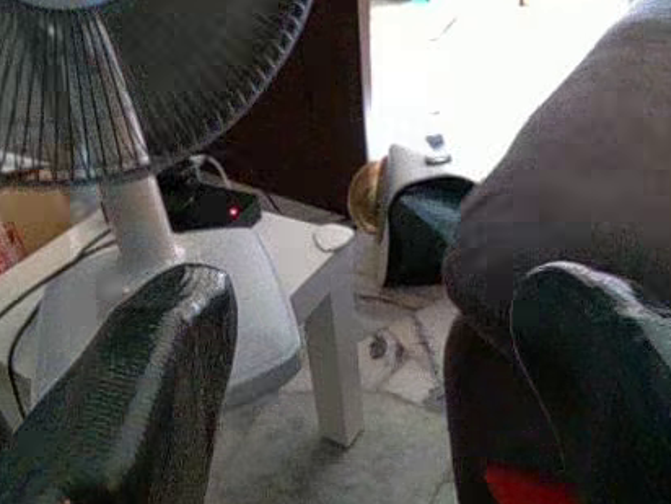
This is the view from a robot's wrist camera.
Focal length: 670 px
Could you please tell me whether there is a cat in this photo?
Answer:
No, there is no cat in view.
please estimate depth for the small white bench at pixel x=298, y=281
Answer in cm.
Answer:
72.2
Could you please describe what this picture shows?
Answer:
A fan stands on a low white table beside a black device with a glowing red light, with a light-coloured container with a dark interior lying on the floor near a bright area, a dark rounded object on the right and two dark gripper fingers in the foreground.
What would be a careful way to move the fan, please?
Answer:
Please make sure it is switched off and unplugged, then lift it by its stand and base rather than by the wire guard.
